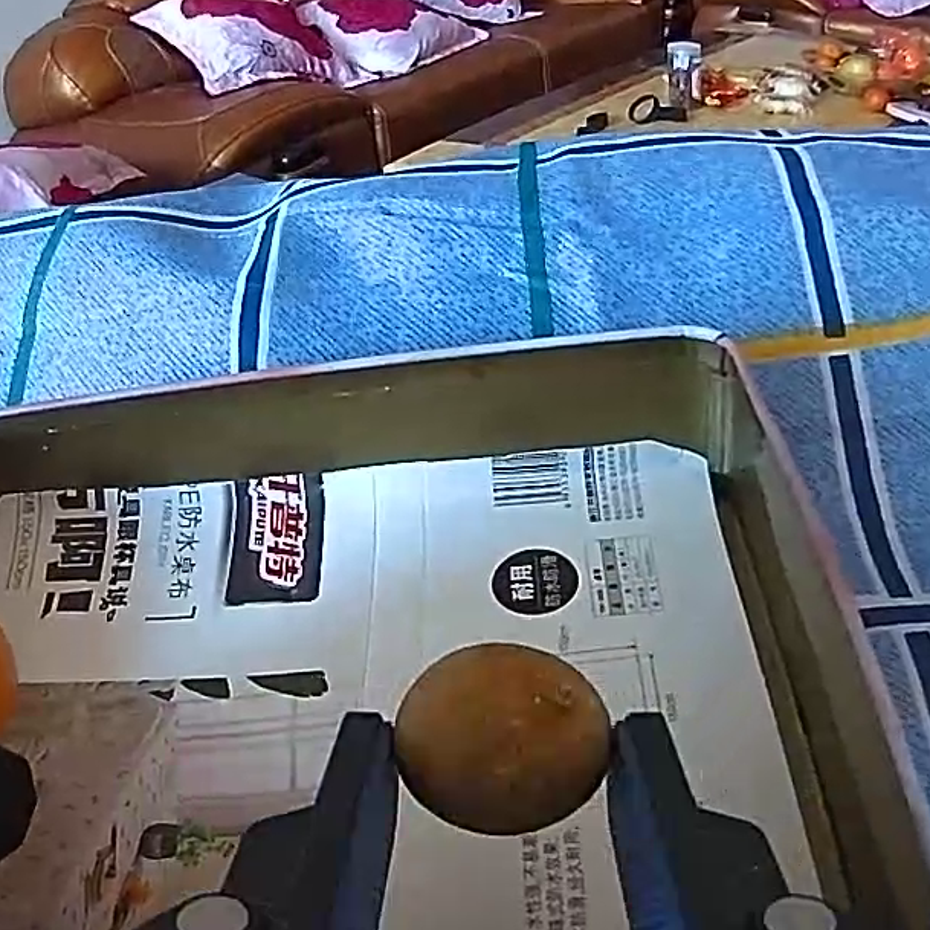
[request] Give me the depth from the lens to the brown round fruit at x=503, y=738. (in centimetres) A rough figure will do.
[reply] ~11 centimetres.
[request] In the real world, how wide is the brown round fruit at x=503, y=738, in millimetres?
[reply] ~27 millimetres.
